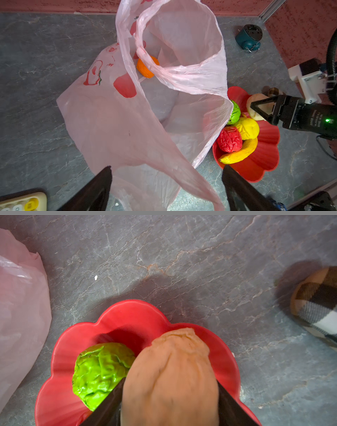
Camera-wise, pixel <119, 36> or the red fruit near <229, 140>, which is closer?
pixel <119, 36>

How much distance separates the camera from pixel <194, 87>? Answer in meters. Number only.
0.136

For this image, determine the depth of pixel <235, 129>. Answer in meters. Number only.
0.332

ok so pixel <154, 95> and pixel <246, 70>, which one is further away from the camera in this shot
pixel <246, 70>

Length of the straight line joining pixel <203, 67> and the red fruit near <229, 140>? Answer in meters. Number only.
0.258

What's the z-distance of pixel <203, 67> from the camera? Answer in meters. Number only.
0.134

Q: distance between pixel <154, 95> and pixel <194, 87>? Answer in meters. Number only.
0.250

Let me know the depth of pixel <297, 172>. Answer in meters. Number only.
0.399

